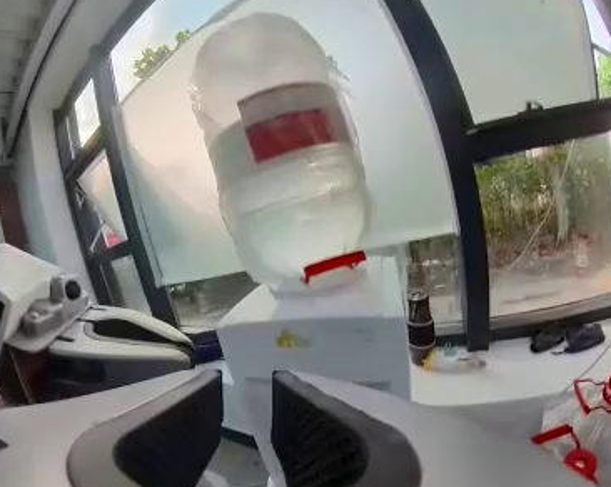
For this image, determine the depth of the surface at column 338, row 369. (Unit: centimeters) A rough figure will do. The depth is 35 centimeters.
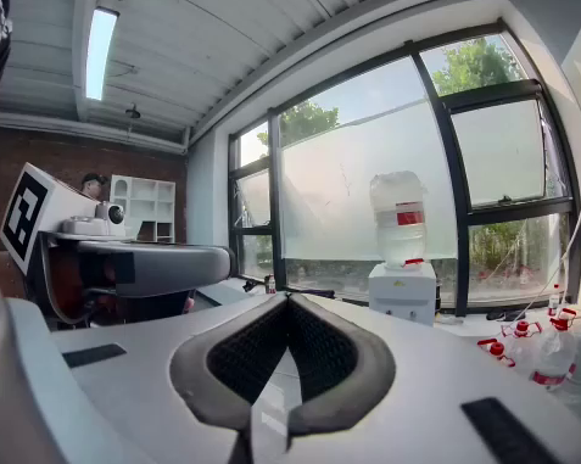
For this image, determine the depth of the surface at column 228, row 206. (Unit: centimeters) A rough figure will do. The depth is 275 centimeters.
